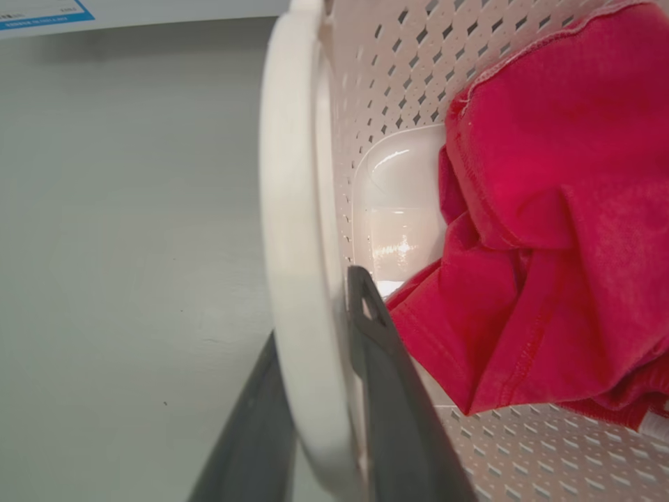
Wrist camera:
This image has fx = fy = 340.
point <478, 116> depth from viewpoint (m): 0.150
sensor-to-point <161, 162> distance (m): 0.209
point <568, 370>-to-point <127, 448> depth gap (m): 0.062
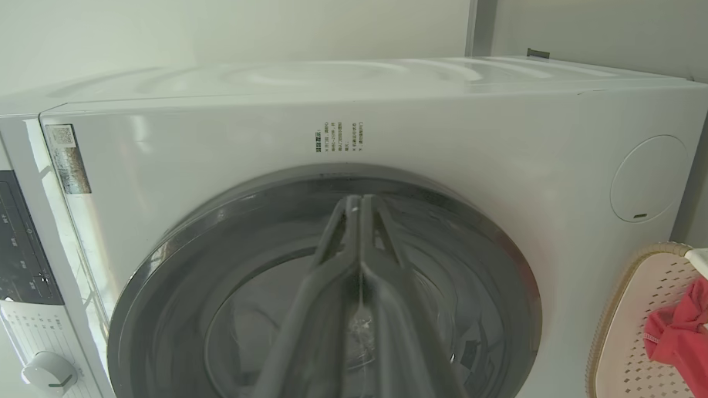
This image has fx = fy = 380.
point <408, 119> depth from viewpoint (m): 0.373
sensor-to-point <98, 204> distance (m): 0.383
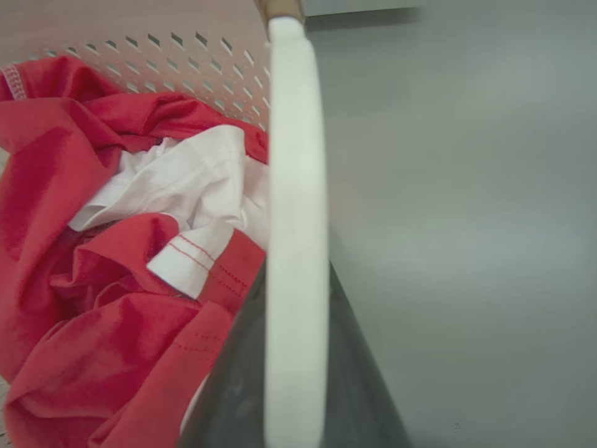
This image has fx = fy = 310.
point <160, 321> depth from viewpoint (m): 0.161
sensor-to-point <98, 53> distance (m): 0.176
